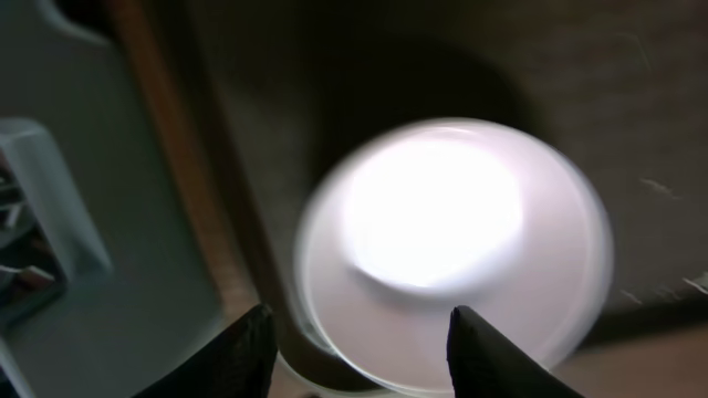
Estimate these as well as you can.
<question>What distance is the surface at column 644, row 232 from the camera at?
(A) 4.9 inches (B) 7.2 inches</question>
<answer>B</answer>
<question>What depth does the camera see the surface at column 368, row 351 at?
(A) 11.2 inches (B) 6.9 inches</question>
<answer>B</answer>
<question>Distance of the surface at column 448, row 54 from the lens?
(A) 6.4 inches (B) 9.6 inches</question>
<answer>A</answer>
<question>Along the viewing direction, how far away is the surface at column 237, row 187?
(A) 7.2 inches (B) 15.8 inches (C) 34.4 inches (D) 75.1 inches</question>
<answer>A</answer>
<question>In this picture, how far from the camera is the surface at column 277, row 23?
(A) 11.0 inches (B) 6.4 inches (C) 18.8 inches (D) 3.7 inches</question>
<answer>B</answer>
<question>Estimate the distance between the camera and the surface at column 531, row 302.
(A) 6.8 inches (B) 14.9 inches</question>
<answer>A</answer>
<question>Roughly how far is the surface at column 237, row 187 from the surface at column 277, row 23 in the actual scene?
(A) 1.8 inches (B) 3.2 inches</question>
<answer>B</answer>
